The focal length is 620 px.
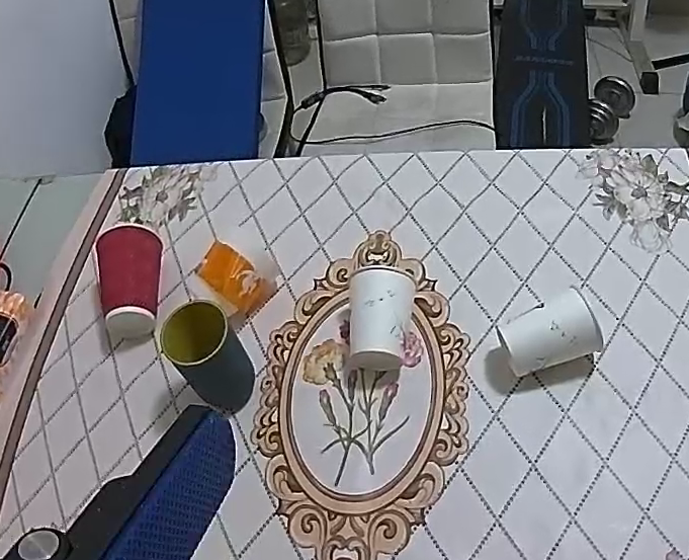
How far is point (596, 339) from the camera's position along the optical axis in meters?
0.547

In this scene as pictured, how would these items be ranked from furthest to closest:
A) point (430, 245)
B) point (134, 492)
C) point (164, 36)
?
1. point (164, 36)
2. point (430, 245)
3. point (134, 492)

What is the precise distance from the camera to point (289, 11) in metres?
2.126

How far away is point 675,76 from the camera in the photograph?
6.310ft

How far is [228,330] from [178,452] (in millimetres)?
470

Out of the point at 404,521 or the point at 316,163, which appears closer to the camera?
the point at 404,521

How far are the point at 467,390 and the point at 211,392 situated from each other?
0.249m

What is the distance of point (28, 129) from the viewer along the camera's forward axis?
3.614ft

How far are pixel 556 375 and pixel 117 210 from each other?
623mm

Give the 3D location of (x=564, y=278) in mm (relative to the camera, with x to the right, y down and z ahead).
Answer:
(238, 0, 652)

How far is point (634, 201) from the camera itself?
0.701 metres

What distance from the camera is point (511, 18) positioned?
192.6 centimetres

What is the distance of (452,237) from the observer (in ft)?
2.348

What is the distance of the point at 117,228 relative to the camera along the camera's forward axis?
0.701 m

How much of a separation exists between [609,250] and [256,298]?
40.1cm

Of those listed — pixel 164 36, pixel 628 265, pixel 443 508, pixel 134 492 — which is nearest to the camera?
pixel 134 492

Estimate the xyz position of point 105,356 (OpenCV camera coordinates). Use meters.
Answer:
(-0.285, 0.092, 0.696)

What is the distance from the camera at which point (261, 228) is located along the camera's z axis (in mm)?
775

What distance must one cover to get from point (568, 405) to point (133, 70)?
4.312 feet

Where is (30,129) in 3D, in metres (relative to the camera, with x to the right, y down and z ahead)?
(-0.638, -0.276, 1.106)

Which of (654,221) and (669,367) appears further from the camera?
(654,221)

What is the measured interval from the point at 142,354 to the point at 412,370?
0.309 meters

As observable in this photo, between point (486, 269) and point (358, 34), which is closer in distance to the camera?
point (486, 269)
